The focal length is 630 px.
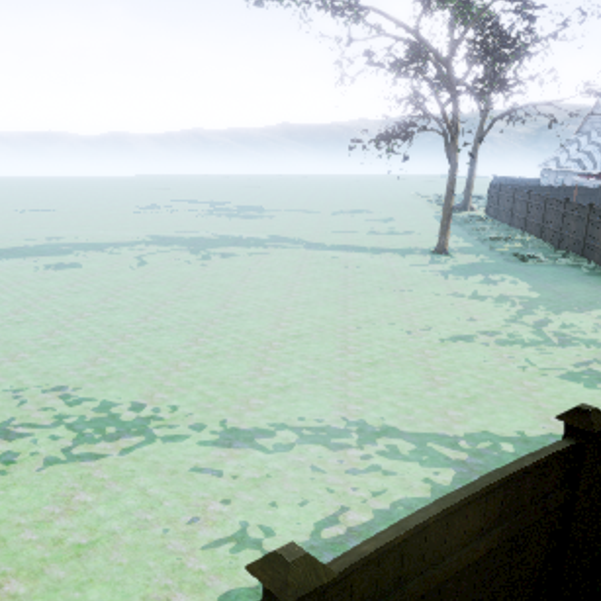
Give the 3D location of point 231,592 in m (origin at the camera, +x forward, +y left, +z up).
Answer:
(6.38, 0.72, -3.08)

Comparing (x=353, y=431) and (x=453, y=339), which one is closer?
(x=353, y=431)

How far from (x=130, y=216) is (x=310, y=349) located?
104 ft

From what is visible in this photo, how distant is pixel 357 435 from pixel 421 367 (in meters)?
3.94

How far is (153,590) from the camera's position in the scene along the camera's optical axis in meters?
6.37

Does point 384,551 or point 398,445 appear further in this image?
point 398,445

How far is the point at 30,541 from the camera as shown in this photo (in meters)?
7.11

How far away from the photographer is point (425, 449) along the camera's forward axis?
9800 millimetres

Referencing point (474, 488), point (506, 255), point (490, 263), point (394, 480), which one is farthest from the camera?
point (506, 255)

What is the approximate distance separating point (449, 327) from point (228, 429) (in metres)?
8.51

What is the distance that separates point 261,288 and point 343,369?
8029 mm

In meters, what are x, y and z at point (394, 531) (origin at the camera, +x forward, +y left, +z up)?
(3.54, -0.54, -1.34)

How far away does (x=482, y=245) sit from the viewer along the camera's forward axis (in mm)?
32815

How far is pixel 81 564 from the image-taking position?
265 inches

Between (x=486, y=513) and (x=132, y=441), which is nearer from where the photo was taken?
(x=486, y=513)

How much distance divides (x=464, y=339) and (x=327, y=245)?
54.5 ft

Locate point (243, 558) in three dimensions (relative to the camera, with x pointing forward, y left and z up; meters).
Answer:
(6.93, 0.65, -2.95)

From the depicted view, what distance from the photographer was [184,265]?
2459cm

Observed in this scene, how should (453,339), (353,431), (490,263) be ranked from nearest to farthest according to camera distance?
(353,431), (453,339), (490,263)

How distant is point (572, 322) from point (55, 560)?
1540 cm

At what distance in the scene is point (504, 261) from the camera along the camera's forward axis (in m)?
28.3

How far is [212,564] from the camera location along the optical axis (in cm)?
681

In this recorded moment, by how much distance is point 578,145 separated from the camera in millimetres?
61055
